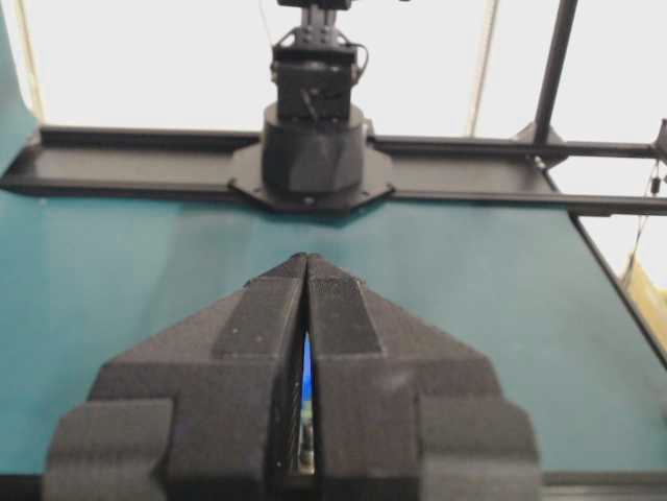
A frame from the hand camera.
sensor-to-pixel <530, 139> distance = 85.9 centimetres.
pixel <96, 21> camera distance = 148.3 centimetres.
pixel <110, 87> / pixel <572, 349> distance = 132.3 centimetres.
